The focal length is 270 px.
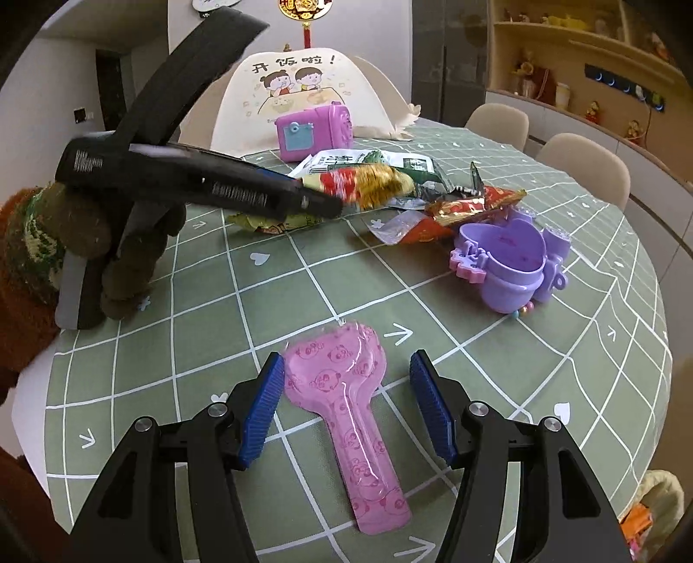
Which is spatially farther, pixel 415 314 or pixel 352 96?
pixel 352 96

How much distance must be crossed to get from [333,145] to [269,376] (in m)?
0.302

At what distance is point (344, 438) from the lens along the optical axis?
96 mm

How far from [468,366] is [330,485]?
0.086 metres

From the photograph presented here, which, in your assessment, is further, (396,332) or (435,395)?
(396,332)

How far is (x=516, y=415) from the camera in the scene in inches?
3.92

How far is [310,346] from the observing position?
5.20 inches

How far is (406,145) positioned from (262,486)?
0.498 m

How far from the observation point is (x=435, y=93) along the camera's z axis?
4.726 ft

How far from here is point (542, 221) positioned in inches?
9.34

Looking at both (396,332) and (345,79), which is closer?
(396,332)

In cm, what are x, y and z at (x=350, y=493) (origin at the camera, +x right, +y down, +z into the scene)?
(0.1, 7.7, 8.1)

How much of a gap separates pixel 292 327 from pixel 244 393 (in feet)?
0.196

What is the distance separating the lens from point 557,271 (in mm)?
121

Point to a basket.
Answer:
[658, 515]

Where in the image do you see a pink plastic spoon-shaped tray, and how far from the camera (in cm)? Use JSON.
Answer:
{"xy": [346, 411], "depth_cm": 10.4}

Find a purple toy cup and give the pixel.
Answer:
(511, 264)

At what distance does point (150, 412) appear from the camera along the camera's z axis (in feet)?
0.334

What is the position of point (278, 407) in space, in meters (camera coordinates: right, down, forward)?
(-0.031, 0.053, 0.111)

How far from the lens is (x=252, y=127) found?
405 mm
